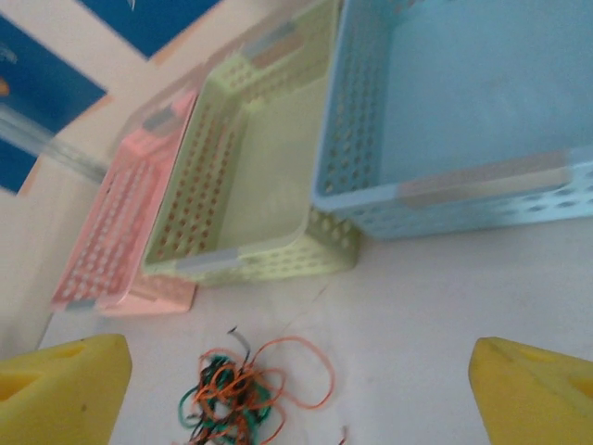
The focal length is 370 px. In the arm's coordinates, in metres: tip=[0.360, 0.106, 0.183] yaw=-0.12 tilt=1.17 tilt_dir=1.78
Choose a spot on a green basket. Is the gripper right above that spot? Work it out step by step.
Green basket: pixel (237, 222)
Where the gripper would land: (478, 415)
Offset right in the picture ~ -0.213 m
Offset up in the picture ~ 0.215 m
Picture right, in the arm's axes = (cos(yaw), sin(yaw)) = (cos(-0.12), sin(-0.12)) = (0.993, -0.120)
Picture up, in the arm's axes = (-sin(yaw), cos(yaw)) = (0.120, 0.993)
Move = offset right * picture right + offset up * picture up = -0.213 * (0.993, -0.120) + 0.215 * (0.120, 0.993) = (-0.186, 0.239) m
New position = tip + move = (0.360, 0.106) + (-0.186, 0.239) = (0.174, 0.345) m
Length of the move = sqrt((-0.186)**2 + 0.239**2) = 0.303 m
Lined up (within 0.02 m)? 0.303 >= 0.02, so no
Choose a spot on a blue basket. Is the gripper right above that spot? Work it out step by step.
Blue basket: pixel (458, 125)
Where the gripper would land: (478, 415)
Offset right in the picture ~ 0.040 m (measured parallel to the ground, though from here the point appears left of the landing spot)
Offset up in the picture ~ 0.208 m
Picture right, in the arm's axes = (cos(yaw), sin(yaw)) = (cos(-0.12), sin(-0.12)) = (0.993, -0.120)
Picture up, in the arm's axes = (-sin(yaw), cos(yaw)) = (0.120, 0.993)
Move = offset right * picture right + offset up * picture up = 0.040 * (0.993, -0.120) + 0.208 * (0.120, 0.993) = (0.065, 0.202) m
New position = tip + move = (0.360, 0.106) + (0.065, 0.202) = (0.425, 0.308) m
Length of the move = sqrt(0.065**2 + 0.202**2) = 0.212 m
Lined up (within 0.02 m)? 0.212 >= 0.02, so no
